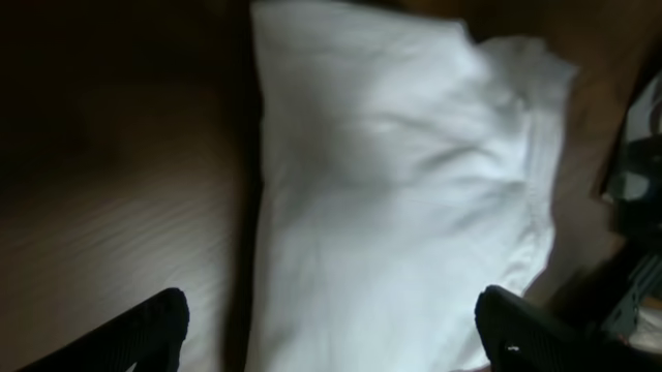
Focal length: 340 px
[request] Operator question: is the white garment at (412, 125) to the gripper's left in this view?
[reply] No
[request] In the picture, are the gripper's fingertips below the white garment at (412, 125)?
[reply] Yes
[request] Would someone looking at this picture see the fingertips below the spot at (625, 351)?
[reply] No
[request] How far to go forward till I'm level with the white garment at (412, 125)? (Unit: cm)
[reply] 11.4 centimeters
